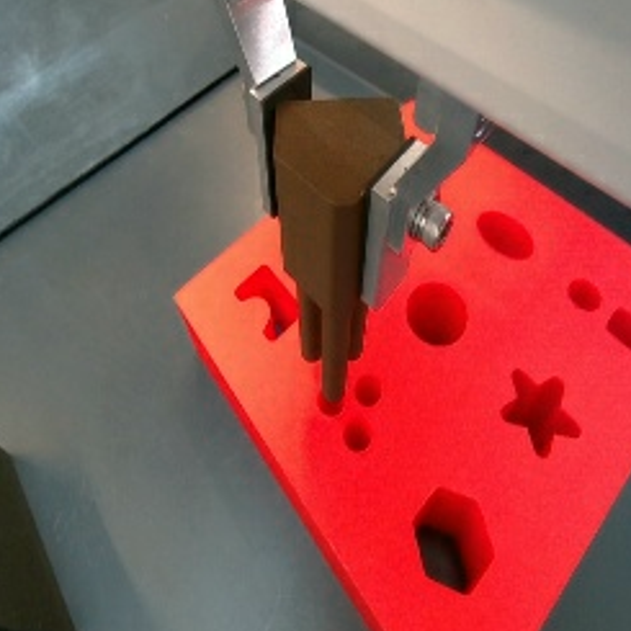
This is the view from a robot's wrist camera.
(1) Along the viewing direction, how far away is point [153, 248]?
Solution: 34.6 cm
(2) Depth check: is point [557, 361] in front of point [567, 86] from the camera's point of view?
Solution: no
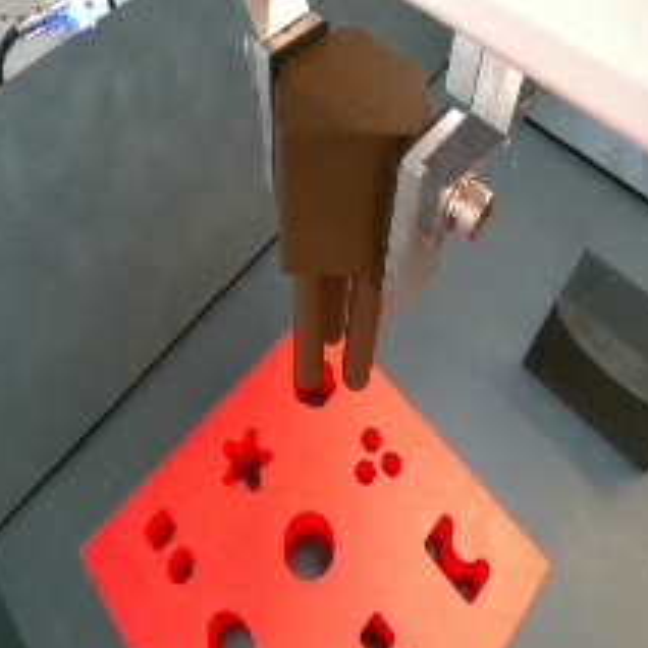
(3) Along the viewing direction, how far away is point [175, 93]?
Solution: 43.0 cm
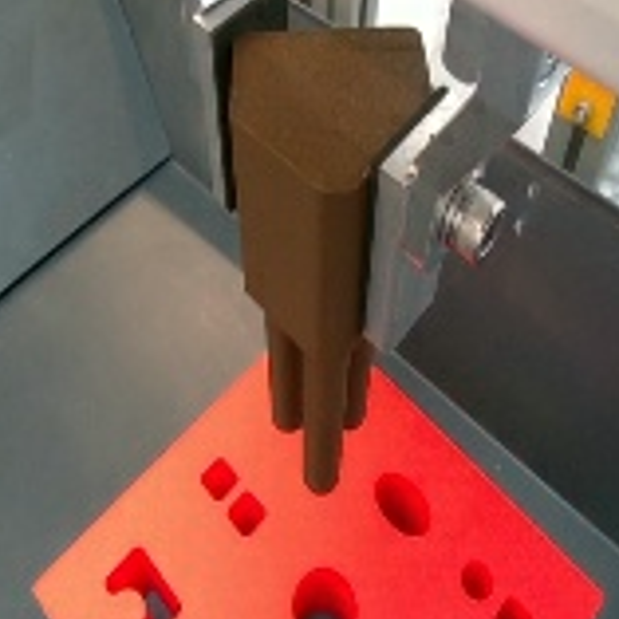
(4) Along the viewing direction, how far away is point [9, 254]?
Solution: 50.4 cm
